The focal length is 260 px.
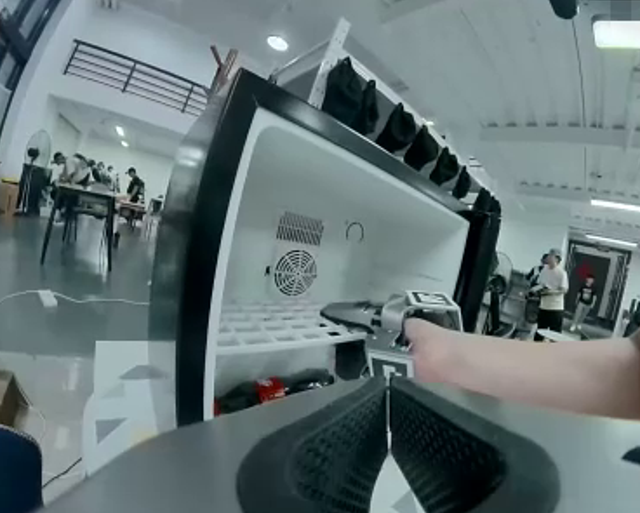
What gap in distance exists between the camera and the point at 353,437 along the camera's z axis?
82mm

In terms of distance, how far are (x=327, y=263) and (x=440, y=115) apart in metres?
2.95

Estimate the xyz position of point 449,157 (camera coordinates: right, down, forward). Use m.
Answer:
(0.730, -0.590, 1.342)

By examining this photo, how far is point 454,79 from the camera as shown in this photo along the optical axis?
199.4 cm

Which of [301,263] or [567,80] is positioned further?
[567,80]

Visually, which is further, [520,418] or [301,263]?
[301,263]

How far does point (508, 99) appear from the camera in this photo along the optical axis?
195.0 cm

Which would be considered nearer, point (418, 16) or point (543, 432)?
point (543, 432)

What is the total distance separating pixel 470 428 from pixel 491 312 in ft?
7.86

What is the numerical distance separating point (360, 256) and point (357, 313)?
0.21 m

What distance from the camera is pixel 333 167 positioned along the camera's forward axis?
25.6 centimetres

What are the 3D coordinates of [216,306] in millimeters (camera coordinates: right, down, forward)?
(-75, 35, 189)

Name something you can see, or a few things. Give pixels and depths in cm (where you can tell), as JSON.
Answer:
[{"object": "shelf", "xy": [256, 322]}, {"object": "fridge", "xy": [207, 247], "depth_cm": 17.8}]

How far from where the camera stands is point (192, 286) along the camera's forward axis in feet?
0.58

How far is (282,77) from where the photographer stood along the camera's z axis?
1210 mm

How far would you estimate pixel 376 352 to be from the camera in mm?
256

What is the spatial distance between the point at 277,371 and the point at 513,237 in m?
4.63

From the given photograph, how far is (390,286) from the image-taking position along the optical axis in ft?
1.64
